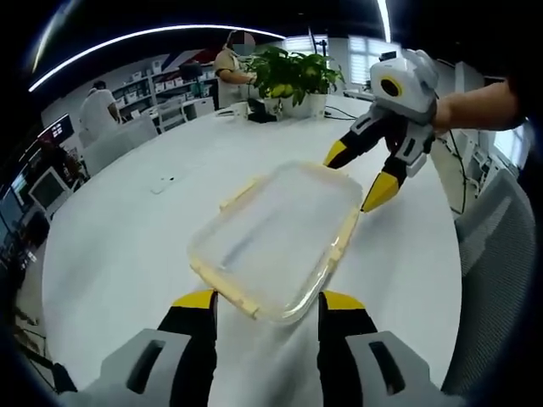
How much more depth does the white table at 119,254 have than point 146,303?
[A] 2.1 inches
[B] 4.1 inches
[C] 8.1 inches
A
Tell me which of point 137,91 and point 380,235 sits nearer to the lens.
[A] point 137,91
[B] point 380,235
B
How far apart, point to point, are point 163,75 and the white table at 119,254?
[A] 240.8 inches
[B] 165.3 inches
A
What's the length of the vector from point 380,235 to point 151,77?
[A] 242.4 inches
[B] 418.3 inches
A
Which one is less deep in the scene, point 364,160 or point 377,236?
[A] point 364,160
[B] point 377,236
B
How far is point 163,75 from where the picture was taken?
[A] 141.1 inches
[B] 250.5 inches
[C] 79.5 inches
A
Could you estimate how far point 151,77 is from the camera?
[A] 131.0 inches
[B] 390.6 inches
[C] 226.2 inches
A
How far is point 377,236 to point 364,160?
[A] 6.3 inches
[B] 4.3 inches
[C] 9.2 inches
C
